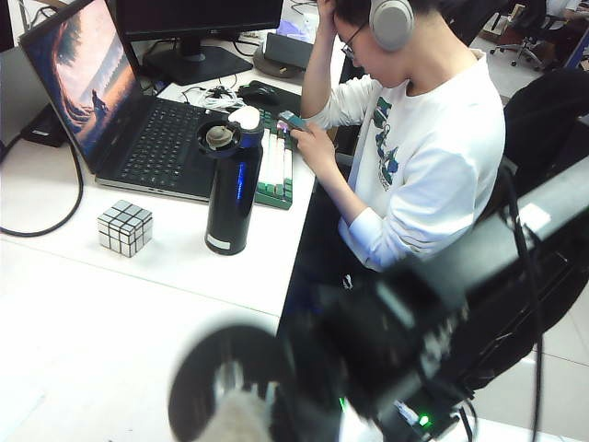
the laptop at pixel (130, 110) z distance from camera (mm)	974
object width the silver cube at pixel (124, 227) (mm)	89
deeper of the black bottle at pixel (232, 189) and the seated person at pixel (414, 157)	seated person
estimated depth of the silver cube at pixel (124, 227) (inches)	25.2
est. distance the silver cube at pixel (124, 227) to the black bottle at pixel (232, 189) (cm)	17.3
